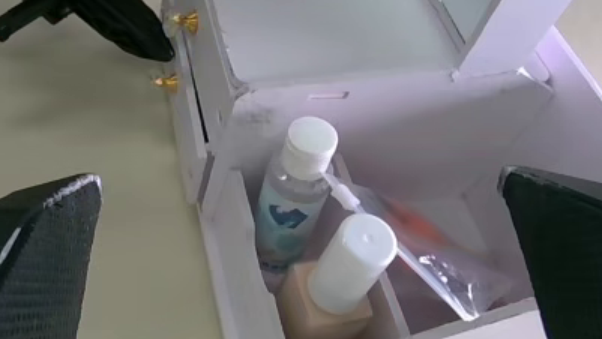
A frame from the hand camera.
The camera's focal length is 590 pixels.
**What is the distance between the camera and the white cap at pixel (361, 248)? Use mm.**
About 227 mm

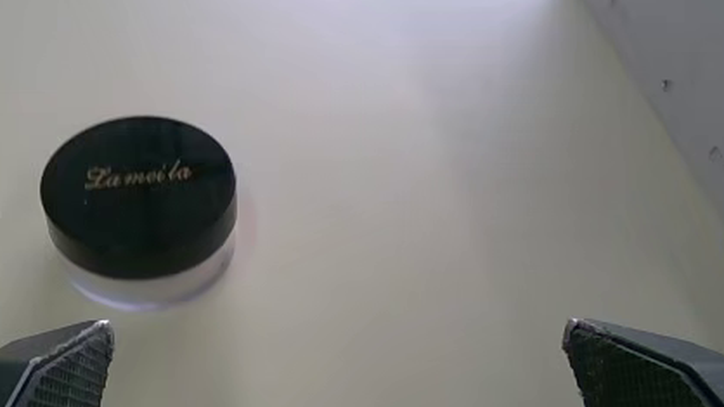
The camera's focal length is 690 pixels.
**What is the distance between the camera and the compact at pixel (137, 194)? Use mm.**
About 182 mm

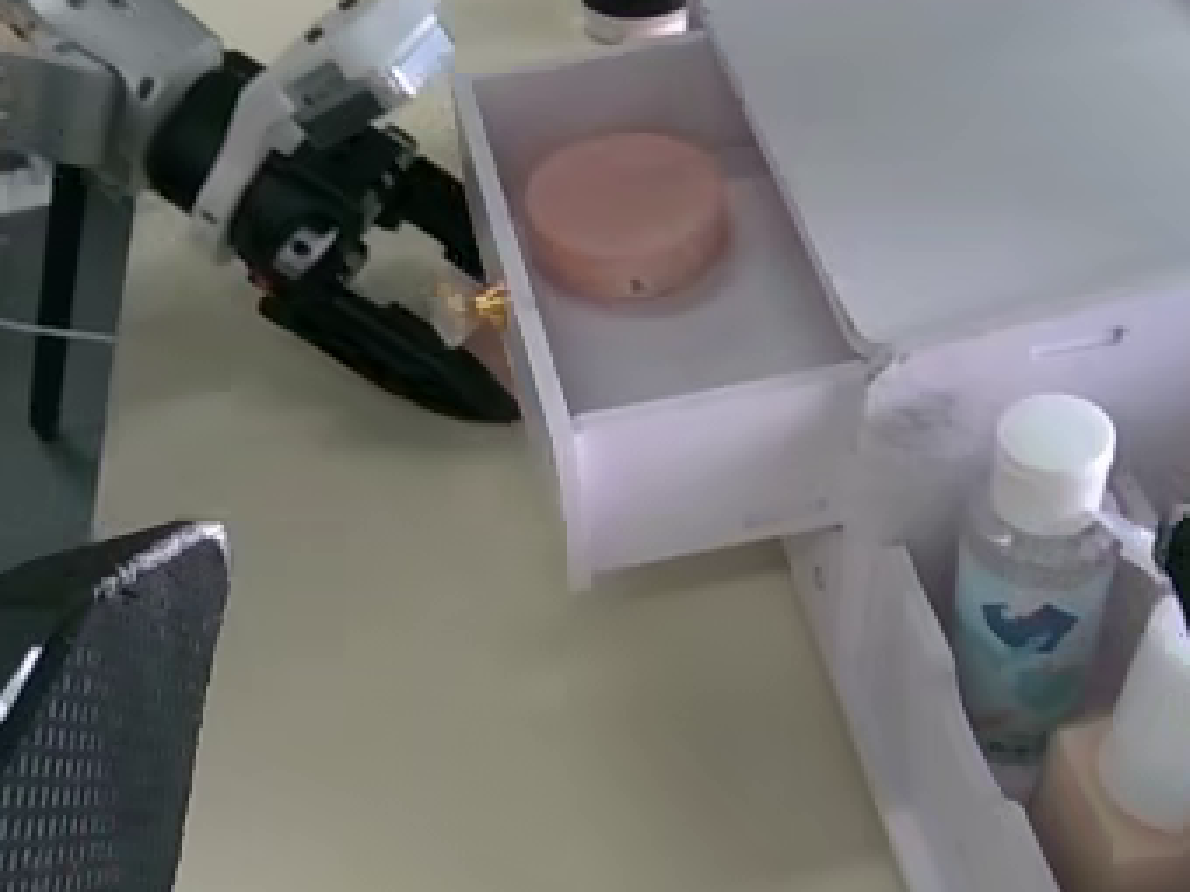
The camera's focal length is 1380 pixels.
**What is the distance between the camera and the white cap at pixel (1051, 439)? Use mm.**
About 268 mm

